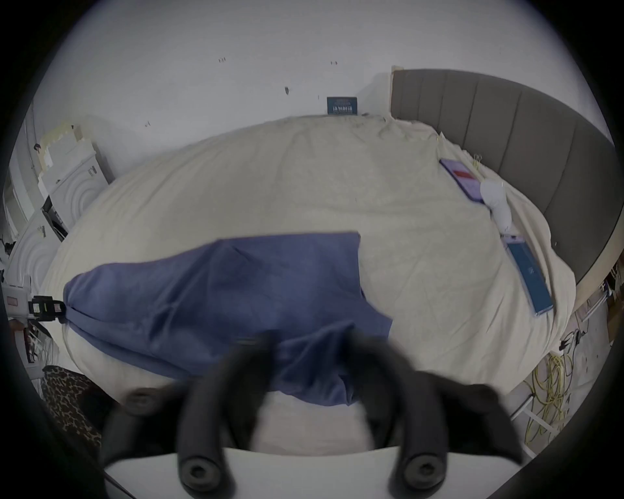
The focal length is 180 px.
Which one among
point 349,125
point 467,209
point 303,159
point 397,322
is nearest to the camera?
point 397,322

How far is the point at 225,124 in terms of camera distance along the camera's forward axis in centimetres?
86.6

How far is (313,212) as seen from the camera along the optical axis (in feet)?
0.857

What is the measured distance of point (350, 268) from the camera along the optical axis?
6.41 inches

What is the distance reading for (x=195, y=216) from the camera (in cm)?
28.5

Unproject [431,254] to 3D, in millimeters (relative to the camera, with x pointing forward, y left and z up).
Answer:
(200, -149, -5)

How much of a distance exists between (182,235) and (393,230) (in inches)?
12.69

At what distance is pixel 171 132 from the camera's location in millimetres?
813

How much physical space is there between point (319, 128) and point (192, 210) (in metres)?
0.535

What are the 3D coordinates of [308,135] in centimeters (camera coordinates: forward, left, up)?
(51.6, 1.1, 36.2)

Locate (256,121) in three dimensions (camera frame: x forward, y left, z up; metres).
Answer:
(0.888, 0.329, 0.753)

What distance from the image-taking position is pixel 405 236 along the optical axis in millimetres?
221

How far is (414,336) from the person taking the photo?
0.479ft

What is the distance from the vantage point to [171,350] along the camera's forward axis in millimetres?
106

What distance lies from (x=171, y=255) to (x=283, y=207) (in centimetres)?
19.2

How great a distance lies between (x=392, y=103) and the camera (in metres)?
0.719

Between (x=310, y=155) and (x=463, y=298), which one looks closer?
(x=463, y=298)

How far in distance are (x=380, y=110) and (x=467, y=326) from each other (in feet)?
3.954

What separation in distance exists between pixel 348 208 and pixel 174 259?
0.857ft

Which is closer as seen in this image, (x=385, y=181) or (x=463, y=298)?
(x=463, y=298)

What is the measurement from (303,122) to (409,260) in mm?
770

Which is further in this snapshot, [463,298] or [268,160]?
[268,160]

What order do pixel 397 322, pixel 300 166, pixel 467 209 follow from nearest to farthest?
pixel 397 322 < pixel 467 209 < pixel 300 166
